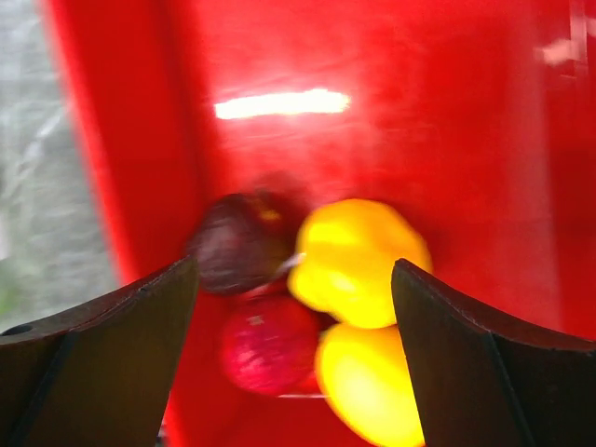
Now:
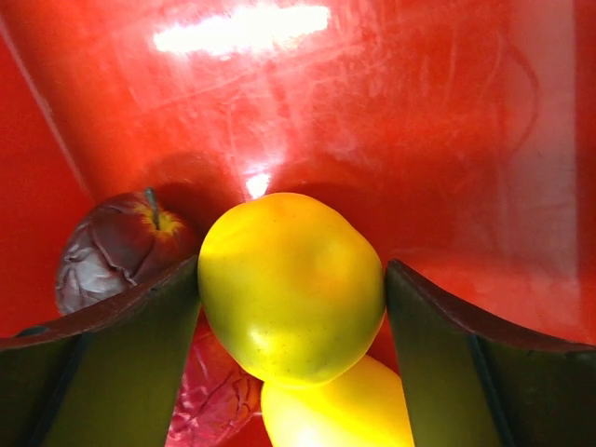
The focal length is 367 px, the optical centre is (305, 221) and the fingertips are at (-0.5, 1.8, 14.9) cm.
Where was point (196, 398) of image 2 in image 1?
[279, 343]
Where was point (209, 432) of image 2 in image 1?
[284, 371]
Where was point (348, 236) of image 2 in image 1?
[406, 227]
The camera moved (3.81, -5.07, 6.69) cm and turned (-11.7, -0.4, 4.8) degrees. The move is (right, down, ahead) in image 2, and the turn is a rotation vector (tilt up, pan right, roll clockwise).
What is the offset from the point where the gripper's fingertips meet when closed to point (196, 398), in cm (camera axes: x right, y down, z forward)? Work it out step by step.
Match in image 1: (279, 343)
Lens distortion: small
Corrected for the turn = (279, 343) rotated by (11.7, 0.4, -4.8) degrees = (289, 266)
Parallax in y = 266 − 398 = -132 px
Pixels from centre = 266 − 221 = 45 px
Depth = (focal length × move down − pixels from centre × move ahead) / parallax = (367 × (-5.07) − 45 × 6.69) / (-132) = (-1860.69 − 301.05) / (-132) = -2161.74 / (-132) = 16.4 cm
Right of the camera = (x − centre x) × depth / focal length = (196 − 305) × 16.4 / 367 = -4.9 cm
Down from the camera = (y − centre y) × depth / focal length = (398 − 221) × 16.4 / 367 = 7.9 cm
Offset = (right, down, depth) − fingertips = (-4.9, 7.9, 16.4) − (-0.5, 1.8, 14.9) = (-4.4, 6.1, 1.5) cm
Is that point where the fingertips would close? no
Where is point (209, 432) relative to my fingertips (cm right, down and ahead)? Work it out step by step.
Match in image 1: (284, 371)
Lens distortion: small
Corrected for the turn = (284, 371) rotated by (11.7, 0.4, -4.8) degrees = (297, 290)
Parallax in y = 290 − 432 = -142 px
Pixels from centre = 290 − 221 = 69 px
Depth = (focal length × move down − pixels from centre × move ahead) / parallax = (367 × (-5.07) − 69 × 6.69) / (-142) = (-1860.69 − 461.61) / (-142) = -2322.3 / (-142) = 16.4 cm
Right of the camera = (x − centre x) × depth / focal length = (209 − 305) × 16.4 / 367 = -4.3 cm
Down from the camera = (y − centre y) × depth / focal length = (432 − 221) × 16.4 / 367 = 9.4 cm
Offset = (right, down, depth) − fingertips = (-4.3, 9.4, 16.4) − (-0.5, 1.8, 14.9) = (-3.8, 7.6, 1.5) cm
Is that point where the fingertips would close? no
